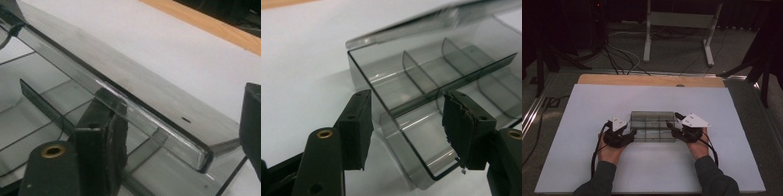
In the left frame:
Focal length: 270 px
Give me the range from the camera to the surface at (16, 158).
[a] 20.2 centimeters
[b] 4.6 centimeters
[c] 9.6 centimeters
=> a
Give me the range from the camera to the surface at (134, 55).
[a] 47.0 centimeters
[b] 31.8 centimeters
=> b
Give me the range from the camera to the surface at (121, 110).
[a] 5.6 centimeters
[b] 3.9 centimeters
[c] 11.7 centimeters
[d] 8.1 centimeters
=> d
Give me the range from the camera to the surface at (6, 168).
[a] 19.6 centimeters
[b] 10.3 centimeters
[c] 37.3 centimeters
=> a
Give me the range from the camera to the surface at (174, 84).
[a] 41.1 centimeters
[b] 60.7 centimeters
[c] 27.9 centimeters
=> c
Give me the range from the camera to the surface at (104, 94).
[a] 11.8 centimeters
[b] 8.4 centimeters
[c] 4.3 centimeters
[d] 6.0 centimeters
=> b
